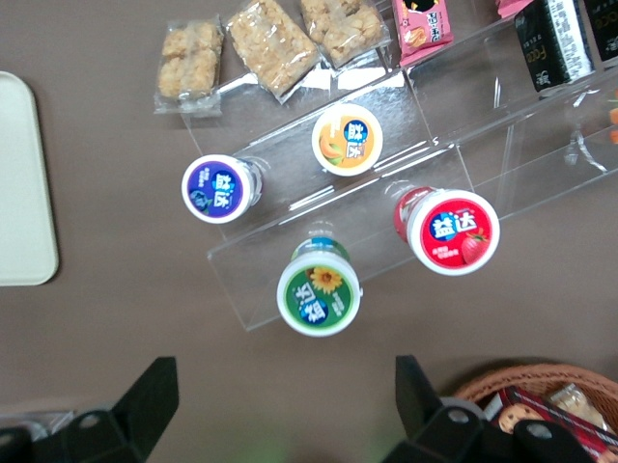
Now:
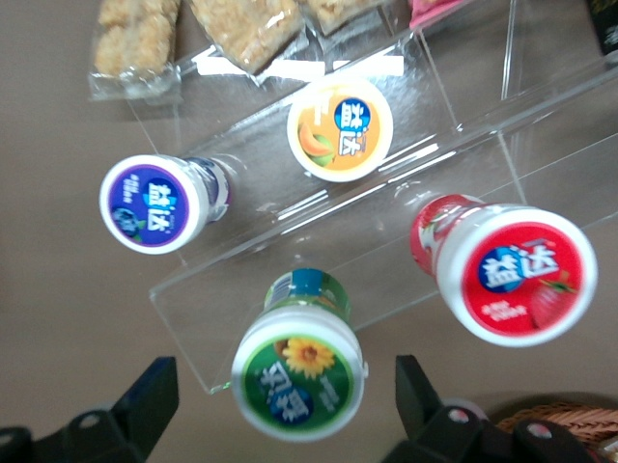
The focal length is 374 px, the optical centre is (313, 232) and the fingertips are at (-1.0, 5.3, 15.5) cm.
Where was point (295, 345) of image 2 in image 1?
[318, 272]
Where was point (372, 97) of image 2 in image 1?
[369, 120]
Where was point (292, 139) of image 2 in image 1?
[315, 146]
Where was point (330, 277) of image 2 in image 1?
[338, 243]
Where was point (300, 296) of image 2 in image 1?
[319, 249]
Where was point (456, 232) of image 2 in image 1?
[417, 205]
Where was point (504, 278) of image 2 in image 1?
[445, 232]
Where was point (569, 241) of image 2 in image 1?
[482, 210]
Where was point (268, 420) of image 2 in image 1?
[300, 321]
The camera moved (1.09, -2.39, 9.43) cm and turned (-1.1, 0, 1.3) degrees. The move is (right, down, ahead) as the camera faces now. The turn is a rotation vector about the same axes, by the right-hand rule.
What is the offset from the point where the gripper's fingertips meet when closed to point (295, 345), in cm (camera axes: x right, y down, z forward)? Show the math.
Match in image 1: (318, 272)
Lens distortion: small
Without the rotation = (318, 272) rotated by (1.1, 0, -1.3) degrees = (319, 265)
Shift in y = 265 - 345 = -80 px
Pixels from centre = 265 - 232 = 33 px
Depth = (focal length * move down - pixels from centre * move ahead) / shift = (374 * (-2.39) - 33 * 9.43) / (-80) = (-893.86 - 311.19) / (-80) = -1205.05 / (-80) = 15.1 cm
Right of the camera = (x - centre x) * depth / focal length = (295 - 313) * 15.1 / 374 = -0.7 cm
Down from the camera = (y - centre y) * depth / focal length = (345 - 232) * 15.1 / 374 = 4.6 cm
Offset = (right, down, depth) - fingertips = (-0.7, 4.6, 15.1) - (-1.0, 5.3, 15.5) = (0.3, -0.7, -0.4) cm
Between the fingers? yes
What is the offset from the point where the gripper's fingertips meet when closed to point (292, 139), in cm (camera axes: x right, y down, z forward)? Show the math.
Match in image 1: (315, 146)
Lens distortion: small
Without the rotation = (315, 146) rotated by (1.1, 0, -1.3) degrees = (313, 138)
Shift in x = 313 - 292 = 21 px
Pixels from centre = 313 - 313 = 0 px
Depth = (focal length * move right - pixels from centre * move ahead) / shift = (374 * 1.09 - 0 * 9.43) / 21 = (407.66 - 0) / 21 = 407.66 / 21 = 19.4 cm
Right of the camera = (x - centre x) * depth / focal length = (292 - 313) * 19.4 / 374 = -1.1 cm
Down from the camera = (y - centre y) * depth / focal length = (139 - 232) * 19.4 / 374 = -4.8 cm
Offset = (right, down, depth) - fingertips = (-1.1, -4.8, 19.4) - (-1.0, 5.3, 15.5) = (-0.1, -10.1, 3.9) cm
Between the fingers? no
